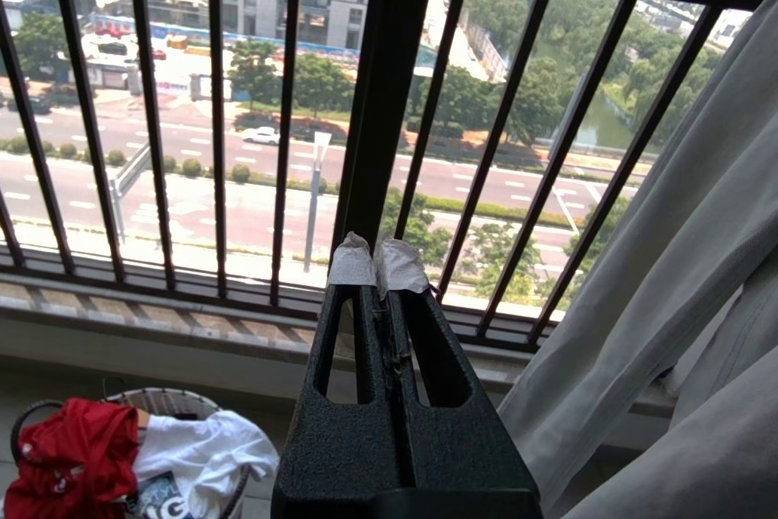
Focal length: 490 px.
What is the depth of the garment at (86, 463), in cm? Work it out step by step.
Physical size ~ 17.3 cm
Endpoints: (19, 463), (132, 463)
Size in the image = 132 - 19 = 113 px
Distance = focal length * physical size / size in the image = 490 * 17.3 / 113 = 75.0 cm
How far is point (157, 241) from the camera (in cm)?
114.4
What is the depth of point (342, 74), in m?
0.86
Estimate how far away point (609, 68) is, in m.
0.79
